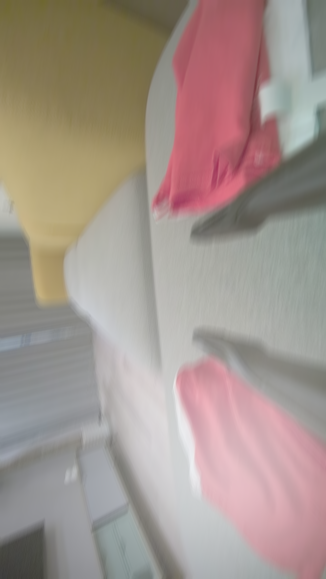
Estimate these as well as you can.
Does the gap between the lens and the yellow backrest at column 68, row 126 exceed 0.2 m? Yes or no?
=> yes
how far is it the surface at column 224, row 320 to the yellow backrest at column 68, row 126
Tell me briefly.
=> Estimated: 0.505 m.
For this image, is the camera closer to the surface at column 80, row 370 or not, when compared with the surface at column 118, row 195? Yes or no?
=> no
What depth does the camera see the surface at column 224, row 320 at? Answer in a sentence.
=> It's about 0.240 m away.
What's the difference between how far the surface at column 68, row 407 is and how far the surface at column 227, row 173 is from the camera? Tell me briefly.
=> Around 3.233 m deeper.
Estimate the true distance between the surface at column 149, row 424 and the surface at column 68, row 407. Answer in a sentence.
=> The distance is about 2.482 m.
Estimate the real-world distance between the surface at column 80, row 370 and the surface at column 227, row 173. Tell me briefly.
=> Best guess: 3.948 m.
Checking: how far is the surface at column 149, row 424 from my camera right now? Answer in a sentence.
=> The surface at column 149, row 424 sits about 1.642 m away.
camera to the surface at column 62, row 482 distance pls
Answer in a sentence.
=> I'd estimate 2.440 m.
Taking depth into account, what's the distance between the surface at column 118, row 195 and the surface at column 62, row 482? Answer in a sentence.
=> I'd say 3.284 m.
